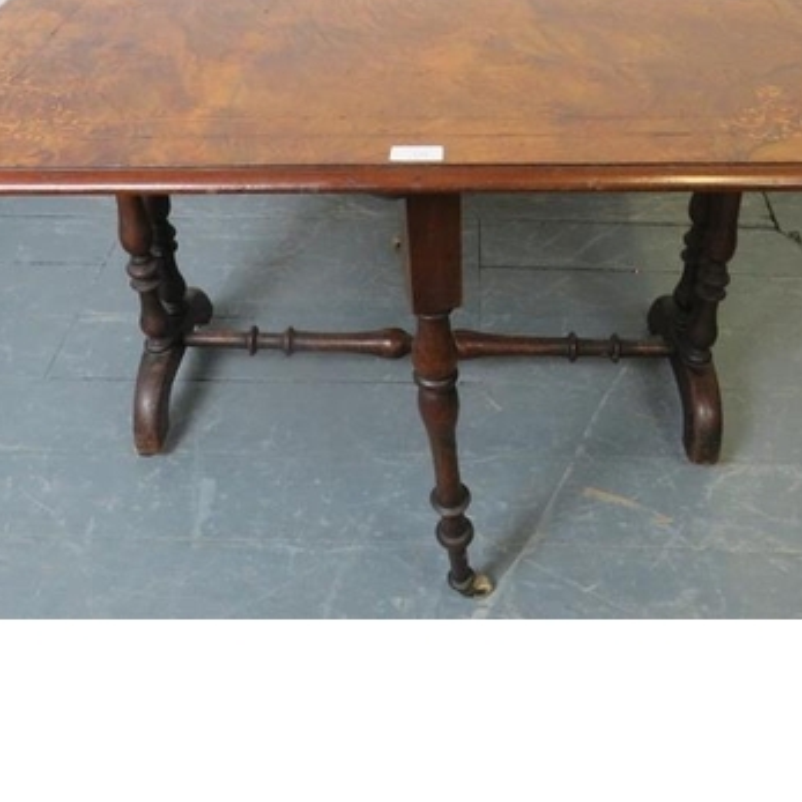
Question: the turned column leg at 440,370 or the turned stretcher rail nearer to camera
Reply in plain English.
Answer: The turned column leg.

Question: How much distance lies between the turned stretcher rail at 403,345 and the turned column leg at 440,370, point to point? Reply in plain English.
Answer: About 0.35 m apart.

Question: What is the distance between the camera and pixel 398,17? Reply in plain English.
Answer: Looks like 1.65 m.

